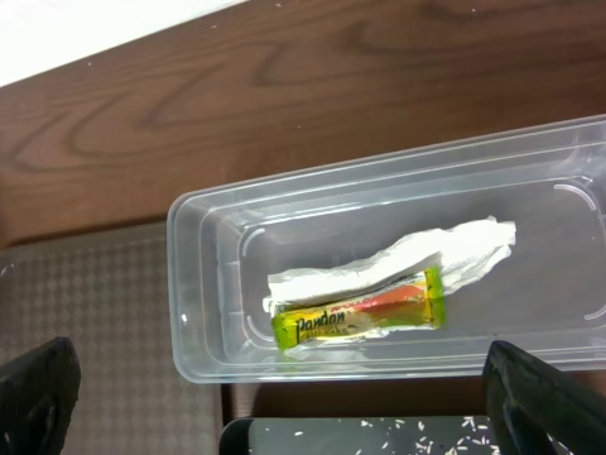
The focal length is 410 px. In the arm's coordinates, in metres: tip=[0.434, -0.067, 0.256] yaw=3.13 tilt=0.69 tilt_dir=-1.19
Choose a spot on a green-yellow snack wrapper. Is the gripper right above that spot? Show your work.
Green-yellow snack wrapper: at (361, 315)
Going straight down, the gripper lands at: (369, 329)
Gap right in the picture ≈ -0.006 m
Gap up in the picture ≈ 0.010 m
Picture right, in the arm's axes = (cos(yaw), sin(yaw)) = (cos(3.13), sin(3.13)) = (-1.000, 0.012)
Picture up, in the arm's axes = (-sin(yaw), cos(yaw)) = (-0.012, -1.000)
Move = gap right × picture right + gap up × picture up = -0.006 × (-1.000, 0.012) + 0.010 × (-0.012, -1.000) = (0.006, -0.010) m
Goal = tip + move = (0.434, -0.067) + (0.006, -0.010) = (0.440, -0.077) m
Distance to move = √(0.006² + (-0.010)²) = 0.012 m
Lined up (within 0.02 m)? 0.012 < 0.02, so yes
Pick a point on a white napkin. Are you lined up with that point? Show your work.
White napkin: at (443, 247)
Going straight down, the gripper lands at: (369, 329)
Gap right in the picture ≈ 0.057 m
Gap up in the picture ≈ 0.061 m
Picture right, in the arm's axes = (cos(yaw), sin(yaw)) = (cos(3.13), sin(3.13)) = (-1.000, 0.012)
Picture up, in the arm's axes = (-sin(yaw), cos(yaw)) = (-0.012, -1.000)
Move = gap right × picture right + gap up × picture up = 0.057 × (-1.000, 0.012) + 0.061 × (-0.012, -1.000) = (-0.058, -0.060) m
Goal = tip + move = (0.434, -0.067) + (-0.058, -0.060) = (0.376, -0.127) m
Distance to move = √((-0.058)² + (-0.060)²) = 0.083 m
Lined up (within 0.02 m)? 0.083 ≥ 0.02, so no
